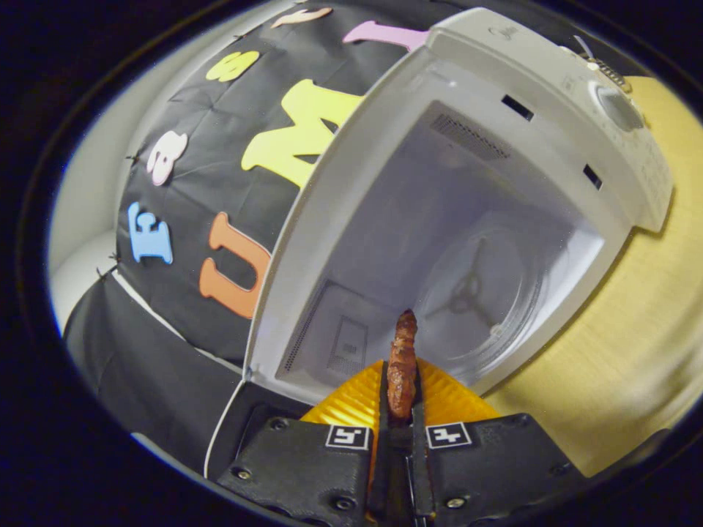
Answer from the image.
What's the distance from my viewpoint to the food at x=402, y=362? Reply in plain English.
That's 107 millimeters.
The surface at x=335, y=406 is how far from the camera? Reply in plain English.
Roughly 81 millimeters.
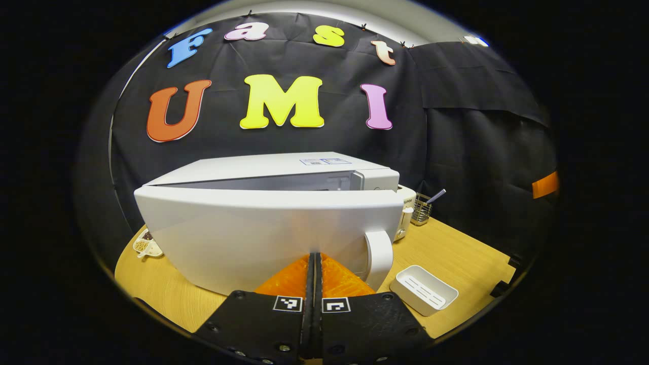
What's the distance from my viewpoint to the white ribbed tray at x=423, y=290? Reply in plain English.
That's 207 millimeters.
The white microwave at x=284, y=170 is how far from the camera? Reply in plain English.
Roughly 211 millimeters.
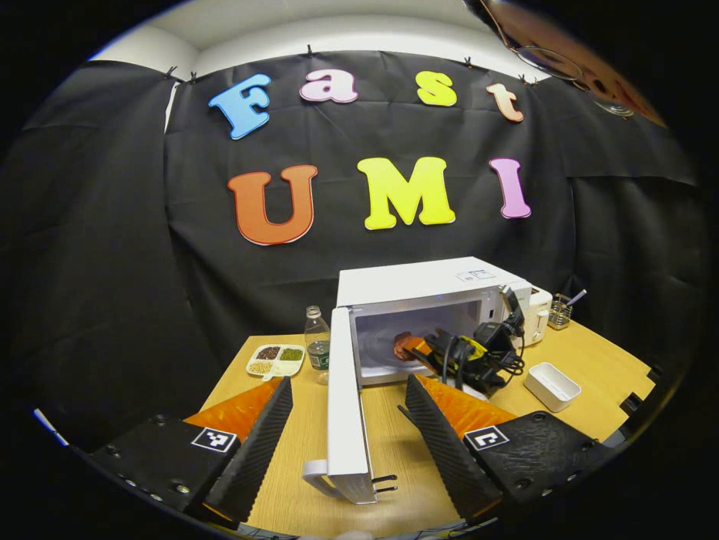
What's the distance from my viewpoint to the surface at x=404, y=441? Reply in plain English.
That's 328 millimeters.
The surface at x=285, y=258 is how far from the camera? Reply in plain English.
Roughly 785 millimeters.
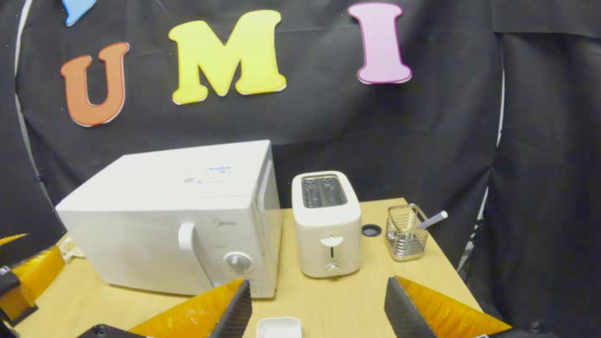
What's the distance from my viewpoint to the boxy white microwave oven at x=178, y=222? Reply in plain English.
That's 370 millimeters.
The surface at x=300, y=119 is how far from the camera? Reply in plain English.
Roughly 828 millimeters.
